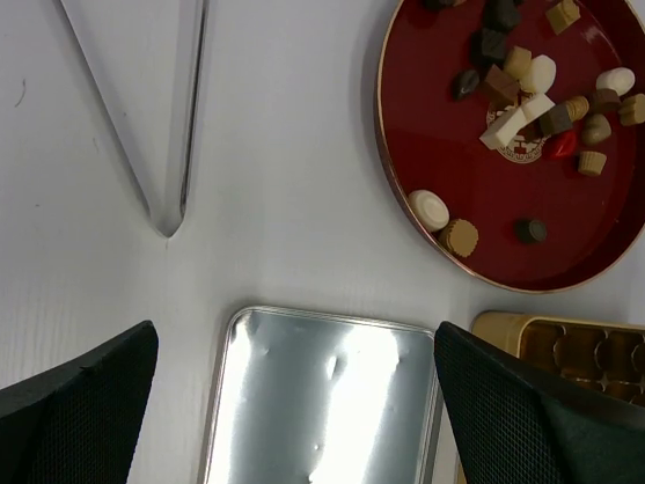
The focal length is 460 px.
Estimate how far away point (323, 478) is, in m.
0.35
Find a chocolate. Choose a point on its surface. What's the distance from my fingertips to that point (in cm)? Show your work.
Where the fingertips would meet: pixel (295, 336), depth: about 14.9 cm
Chocolate: pixel (464, 81), depth: about 37.5 cm
Forward = object depth - fingertip depth = 37.5 - 14.9 = 22.6 cm
Right of the fingertips: about 13.6 cm
Down from the fingertips: about -18.3 cm
Total distance = sqrt(forward^2 + right^2 + down^2) = sqrt(22.6^2 + 13.6^2 + (-18.3)^2) = 32.1 cm
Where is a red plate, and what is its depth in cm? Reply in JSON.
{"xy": [594, 217], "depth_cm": 42.7}
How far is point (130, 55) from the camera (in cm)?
31.3
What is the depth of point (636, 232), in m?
0.41
